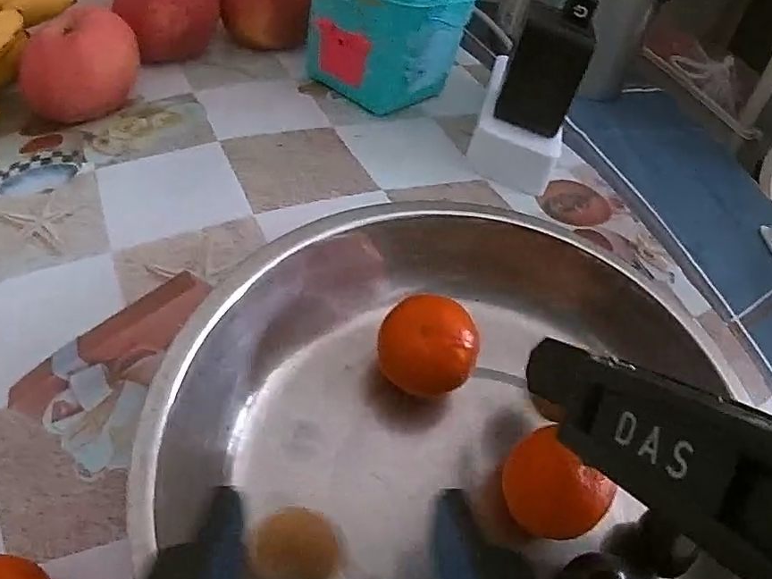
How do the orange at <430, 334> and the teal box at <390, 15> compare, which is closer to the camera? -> the orange
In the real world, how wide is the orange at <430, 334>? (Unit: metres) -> 0.035 metres
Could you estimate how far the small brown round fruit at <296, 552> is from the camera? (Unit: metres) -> 0.153 metres
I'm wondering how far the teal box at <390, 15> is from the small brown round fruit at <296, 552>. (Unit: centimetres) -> 25.8 centimetres
